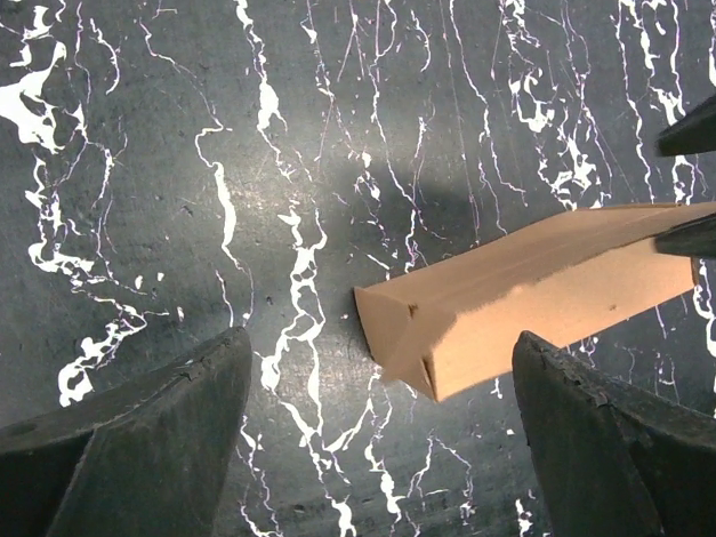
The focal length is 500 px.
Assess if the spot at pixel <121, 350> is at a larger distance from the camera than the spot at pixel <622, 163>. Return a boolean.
False
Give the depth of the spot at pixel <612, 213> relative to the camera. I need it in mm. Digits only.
307
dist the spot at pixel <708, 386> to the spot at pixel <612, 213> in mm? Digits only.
216
